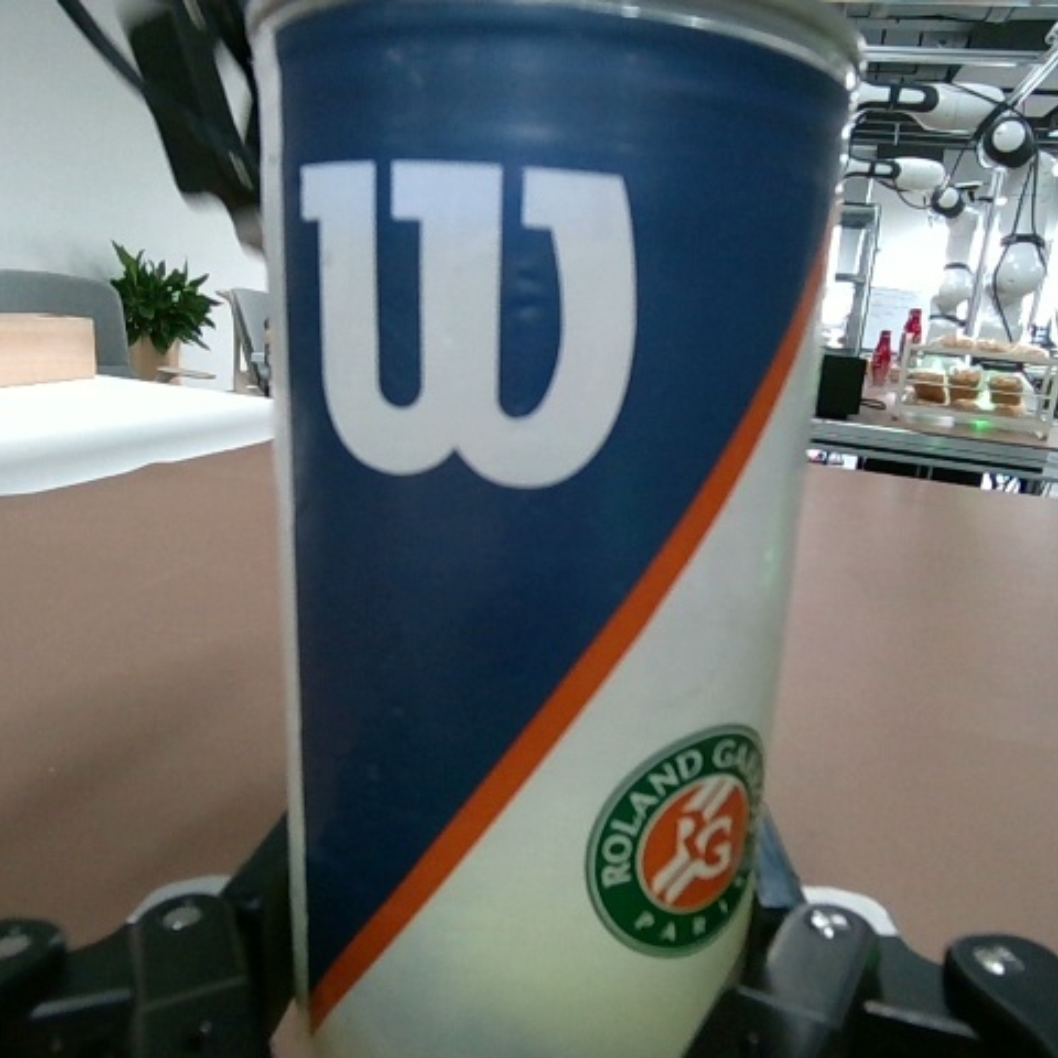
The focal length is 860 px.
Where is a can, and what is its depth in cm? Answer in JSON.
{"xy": [545, 210], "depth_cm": 7.0}
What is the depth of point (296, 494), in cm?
8.7
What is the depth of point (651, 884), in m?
0.09
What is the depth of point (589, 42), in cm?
6.8
